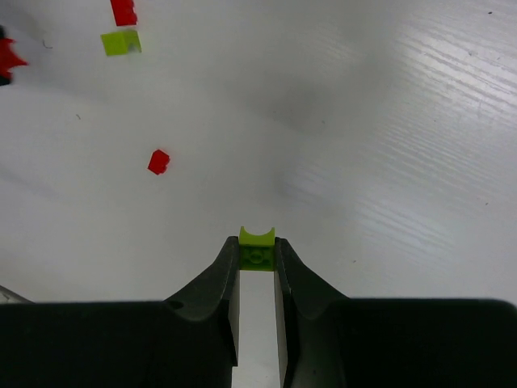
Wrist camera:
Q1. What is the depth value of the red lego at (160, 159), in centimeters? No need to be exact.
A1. 24 centimeters.

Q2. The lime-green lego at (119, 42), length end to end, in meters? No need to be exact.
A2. 0.02 meters.

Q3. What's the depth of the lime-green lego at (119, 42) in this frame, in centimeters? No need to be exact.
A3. 20 centimeters.

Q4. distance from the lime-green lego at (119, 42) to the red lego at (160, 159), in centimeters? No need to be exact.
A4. 8 centimeters.

